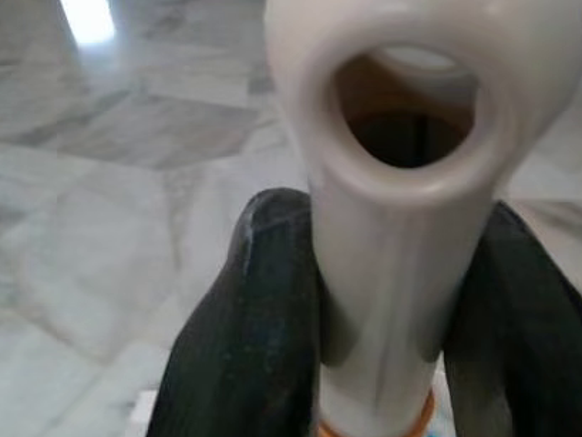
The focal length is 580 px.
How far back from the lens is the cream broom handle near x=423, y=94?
Looks like 6.2 cm.
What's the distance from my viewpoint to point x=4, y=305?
The depth is 107.1 cm.
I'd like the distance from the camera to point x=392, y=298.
About 7.3 cm.
